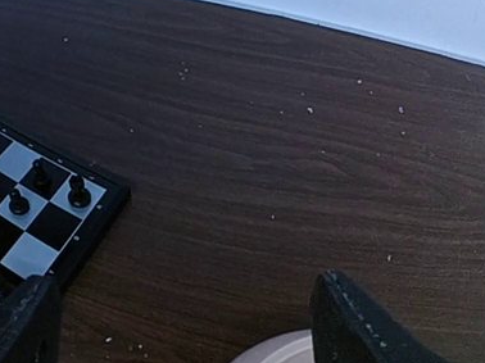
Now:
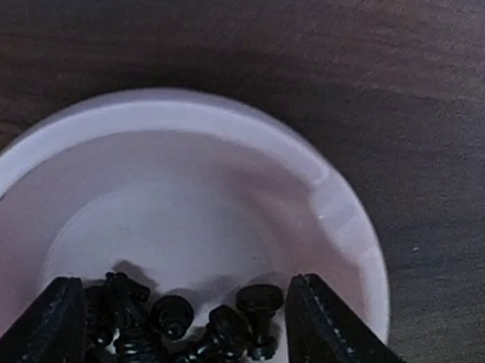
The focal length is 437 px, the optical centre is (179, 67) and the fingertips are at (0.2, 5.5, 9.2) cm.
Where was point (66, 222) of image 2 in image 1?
out of view
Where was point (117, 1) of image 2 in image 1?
[292, 282]
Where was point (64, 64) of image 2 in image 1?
[264, 314]
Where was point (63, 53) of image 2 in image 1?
[263, 308]
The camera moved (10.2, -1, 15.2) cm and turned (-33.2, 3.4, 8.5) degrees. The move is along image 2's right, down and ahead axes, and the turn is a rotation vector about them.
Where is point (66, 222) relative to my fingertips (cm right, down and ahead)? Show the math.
In image 1: out of view, so can't triangulate
Estimated depth: about 15.3 cm
Right of the camera: about -4.3 cm
Down from the camera: about 5.8 cm
Offset = (right, down, depth) - fingertips = (-4.3, 5.8, 15.3) - (0.2, 5.5, 9.2) = (-4.5, 0.3, 6.1) cm
If I closed now, would that point be between the fingertips? no
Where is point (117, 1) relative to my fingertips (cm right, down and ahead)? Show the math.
In image 1: (292, 282)
Lens distortion: too large to triangulate
Estimated depth: about 18.3 cm
Right of the camera = (x - centre x) * depth / focal length = (117 - 179) * 18.3 / 437 = -2.6 cm
Down from the camera = (y - centre y) * depth / focal length = (1 - 67) * 18.3 / 437 = -2.8 cm
Offset = (right, down, depth) - fingertips = (-2.6, -2.8, 18.3) - (0.2, 5.5, 9.2) = (-2.8, -8.3, 9.1) cm
If I closed now, would that point be between the fingertips? no
